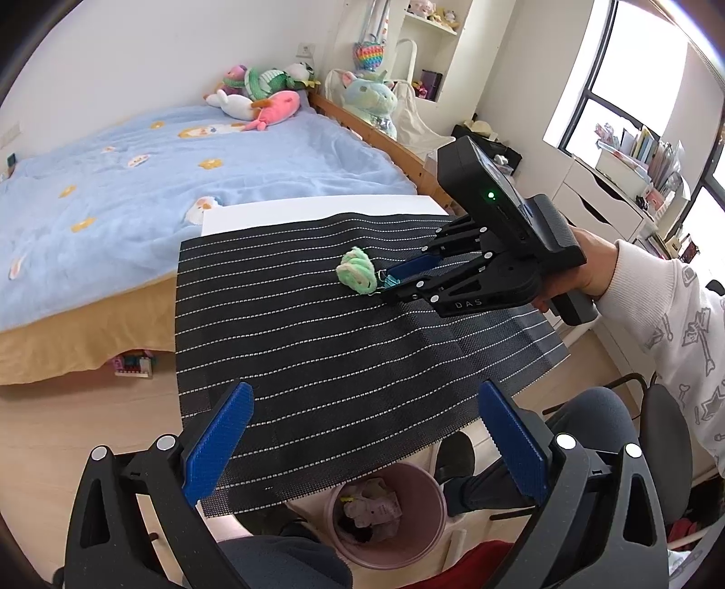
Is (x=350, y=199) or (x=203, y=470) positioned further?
(x=350, y=199)

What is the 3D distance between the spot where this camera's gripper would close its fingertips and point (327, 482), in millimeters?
98

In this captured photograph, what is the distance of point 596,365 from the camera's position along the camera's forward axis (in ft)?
3.336

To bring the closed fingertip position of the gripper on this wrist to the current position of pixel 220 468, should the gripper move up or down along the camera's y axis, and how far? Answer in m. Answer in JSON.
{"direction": "down", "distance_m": 0.020}

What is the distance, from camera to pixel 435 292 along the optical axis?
0.707 feet

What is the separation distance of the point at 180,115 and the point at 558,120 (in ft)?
6.648

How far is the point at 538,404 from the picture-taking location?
0.815 m

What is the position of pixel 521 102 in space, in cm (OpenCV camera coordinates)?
(96.2, -126.7, 117.7)

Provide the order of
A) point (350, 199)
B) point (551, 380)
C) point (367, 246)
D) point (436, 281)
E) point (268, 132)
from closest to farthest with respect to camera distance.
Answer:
point (436, 281) < point (367, 246) < point (350, 199) < point (268, 132) < point (551, 380)

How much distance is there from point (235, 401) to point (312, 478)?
0.111m

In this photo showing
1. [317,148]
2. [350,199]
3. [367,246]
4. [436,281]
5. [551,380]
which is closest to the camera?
[436,281]

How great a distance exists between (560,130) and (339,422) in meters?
1.962

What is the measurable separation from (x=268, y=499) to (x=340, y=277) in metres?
0.210

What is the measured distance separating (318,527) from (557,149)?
1965mm

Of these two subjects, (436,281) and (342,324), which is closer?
(436,281)

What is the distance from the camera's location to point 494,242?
20.6 centimetres

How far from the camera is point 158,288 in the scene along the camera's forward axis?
0.384 metres

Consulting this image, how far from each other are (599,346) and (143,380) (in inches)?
77.29

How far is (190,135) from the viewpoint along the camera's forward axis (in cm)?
71.3

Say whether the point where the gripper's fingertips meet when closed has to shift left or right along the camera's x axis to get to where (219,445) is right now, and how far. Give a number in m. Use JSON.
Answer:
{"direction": "left", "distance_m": 0.049}

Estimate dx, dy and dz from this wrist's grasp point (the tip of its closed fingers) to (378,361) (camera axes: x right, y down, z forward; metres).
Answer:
(0.011, 0.013, 0.109)

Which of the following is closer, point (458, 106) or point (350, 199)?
point (350, 199)

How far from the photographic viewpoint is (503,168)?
1337mm

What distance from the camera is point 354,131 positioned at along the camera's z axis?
0.763 meters

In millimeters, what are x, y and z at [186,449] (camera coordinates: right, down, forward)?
(-55, 43, 64)

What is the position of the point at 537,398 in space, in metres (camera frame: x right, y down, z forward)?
(0.620, 0.327, 0.833)

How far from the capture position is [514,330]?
30.3 cm
